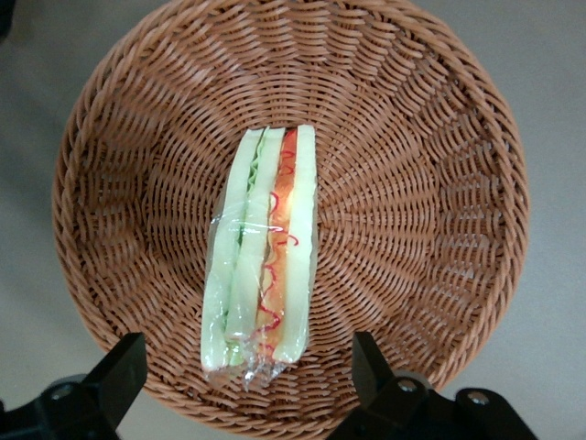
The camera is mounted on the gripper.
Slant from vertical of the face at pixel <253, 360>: 80°
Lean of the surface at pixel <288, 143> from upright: 46°
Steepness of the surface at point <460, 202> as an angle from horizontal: 61°
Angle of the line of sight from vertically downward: 9°
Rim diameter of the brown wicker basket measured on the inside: 0.27 metres
